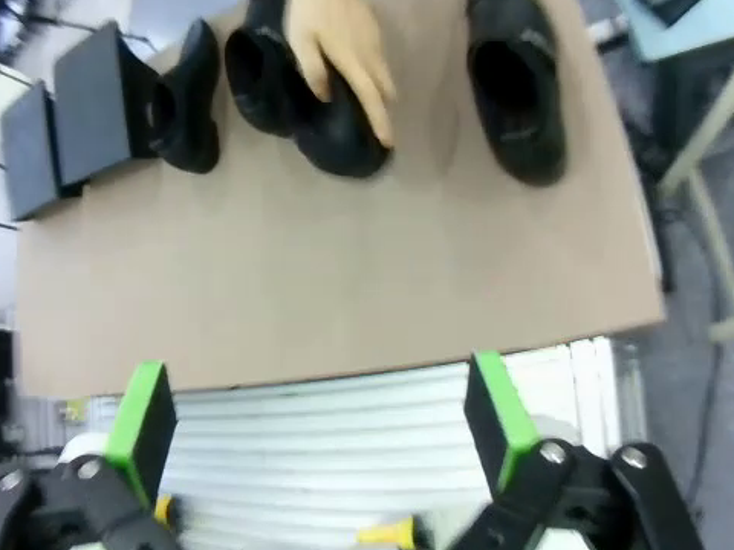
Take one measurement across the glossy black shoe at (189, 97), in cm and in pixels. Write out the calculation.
Physical span ≈ 9.4 cm
Edges: (149, 97), (211, 97)
Span in the image = 211 - 149 = 62 px
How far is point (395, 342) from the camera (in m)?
0.582
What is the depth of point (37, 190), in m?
1.012
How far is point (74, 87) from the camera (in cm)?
93.3
